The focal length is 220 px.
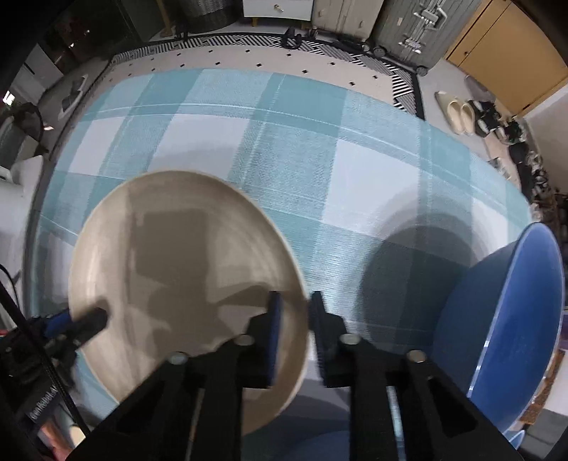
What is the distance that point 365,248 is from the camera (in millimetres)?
149

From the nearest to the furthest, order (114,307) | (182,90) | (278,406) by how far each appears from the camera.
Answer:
(278,406) → (114,307) → (182,90)

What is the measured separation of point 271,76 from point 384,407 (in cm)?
24.2

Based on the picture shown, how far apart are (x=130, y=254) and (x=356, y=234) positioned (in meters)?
0.17

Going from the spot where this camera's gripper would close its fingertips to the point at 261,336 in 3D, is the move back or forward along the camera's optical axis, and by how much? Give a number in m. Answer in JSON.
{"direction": "back", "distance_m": 0.048}

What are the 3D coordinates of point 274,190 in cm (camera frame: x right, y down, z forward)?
(-1.4, -3.9, 14.9)

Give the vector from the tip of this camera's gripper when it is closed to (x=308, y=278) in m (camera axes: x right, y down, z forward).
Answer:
(0.008, -0.014, 0.015)

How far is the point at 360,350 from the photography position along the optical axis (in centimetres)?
7.0

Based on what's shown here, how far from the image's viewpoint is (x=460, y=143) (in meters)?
0.17

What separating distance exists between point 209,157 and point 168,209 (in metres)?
0.05

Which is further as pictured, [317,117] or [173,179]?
[317,117]

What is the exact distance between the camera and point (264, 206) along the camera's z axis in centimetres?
14.8

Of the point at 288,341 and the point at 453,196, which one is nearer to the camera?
the point at 288,341

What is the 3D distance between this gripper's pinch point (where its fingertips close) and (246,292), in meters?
0.03

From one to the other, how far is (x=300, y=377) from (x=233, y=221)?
0.11 meters

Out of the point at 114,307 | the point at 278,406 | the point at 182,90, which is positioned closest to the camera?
the point at 278,406

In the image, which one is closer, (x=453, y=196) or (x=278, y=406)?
(x=278, y=406)

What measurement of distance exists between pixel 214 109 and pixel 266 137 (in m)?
0.06

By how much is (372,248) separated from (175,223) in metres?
0.14

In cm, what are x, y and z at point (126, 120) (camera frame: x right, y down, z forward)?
(-17.6, -13.2, 14.9)

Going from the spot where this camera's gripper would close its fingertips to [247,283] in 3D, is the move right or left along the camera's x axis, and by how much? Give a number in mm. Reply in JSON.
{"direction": "left", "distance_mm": 32}

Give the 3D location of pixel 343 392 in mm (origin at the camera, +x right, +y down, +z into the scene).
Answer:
(37, 113, 137)

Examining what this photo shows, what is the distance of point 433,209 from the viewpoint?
157mm

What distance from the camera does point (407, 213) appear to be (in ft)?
0.51

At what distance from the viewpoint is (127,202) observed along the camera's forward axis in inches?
5.03

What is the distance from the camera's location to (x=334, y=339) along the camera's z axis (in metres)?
0.08

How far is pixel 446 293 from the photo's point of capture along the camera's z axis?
15.0cm
